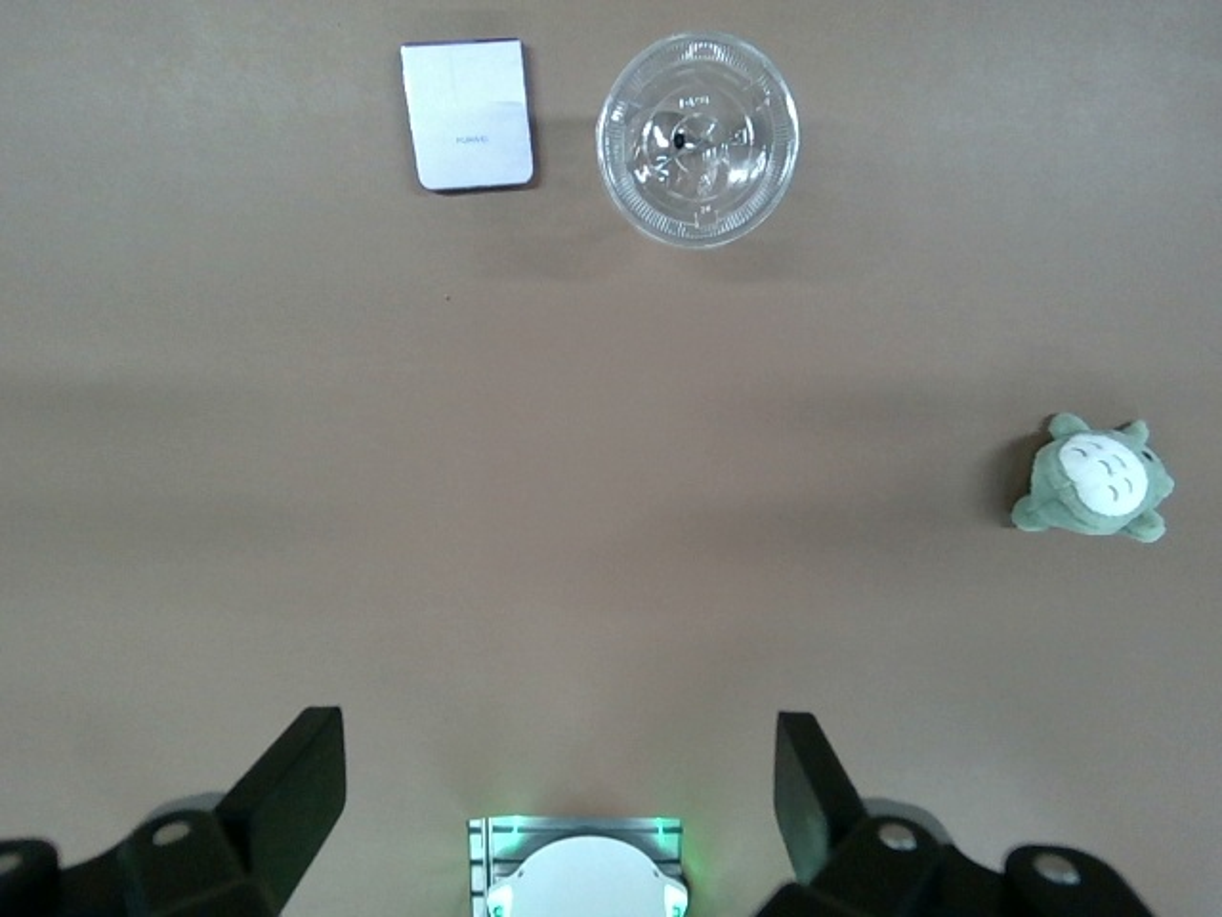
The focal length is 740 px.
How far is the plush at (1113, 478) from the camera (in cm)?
51.6
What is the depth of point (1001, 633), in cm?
62.4
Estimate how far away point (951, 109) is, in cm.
48.6
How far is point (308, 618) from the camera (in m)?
0.597
